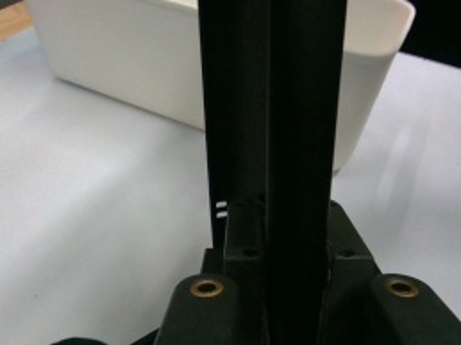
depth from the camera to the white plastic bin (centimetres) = 26.6
